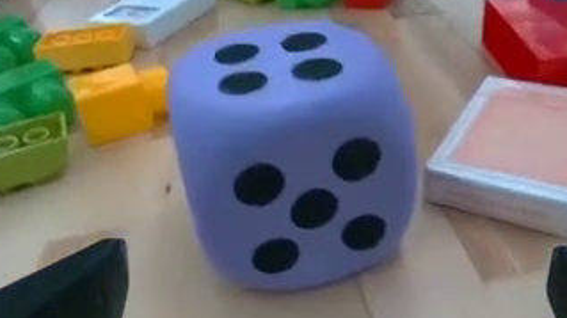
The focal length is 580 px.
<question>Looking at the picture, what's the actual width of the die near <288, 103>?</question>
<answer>about 3.2 in</answer>
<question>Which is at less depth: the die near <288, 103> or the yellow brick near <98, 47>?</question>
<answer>the die</answer>
